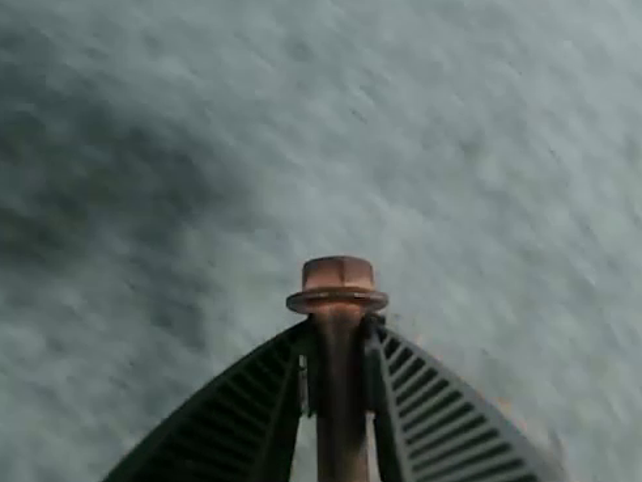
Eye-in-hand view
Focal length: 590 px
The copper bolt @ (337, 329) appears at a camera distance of 11.5 cm.
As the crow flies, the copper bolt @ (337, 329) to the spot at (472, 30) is 14.6 cm.
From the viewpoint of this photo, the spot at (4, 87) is 16.1 cm away.
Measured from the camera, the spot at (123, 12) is 17.4 cm away.
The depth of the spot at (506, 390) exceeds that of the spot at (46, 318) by 3.7 cm.
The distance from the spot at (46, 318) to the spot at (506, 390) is 13.9 cm.
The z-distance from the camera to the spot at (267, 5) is 18.9 cm.
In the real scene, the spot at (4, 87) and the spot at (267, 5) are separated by 7.9 cm, point to point.
